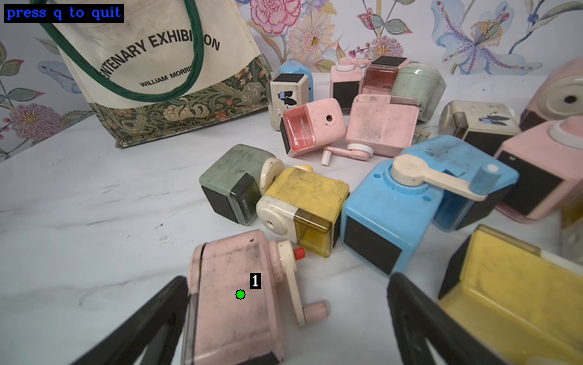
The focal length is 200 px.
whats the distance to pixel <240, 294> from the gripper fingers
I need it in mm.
Roughly 56 mm.
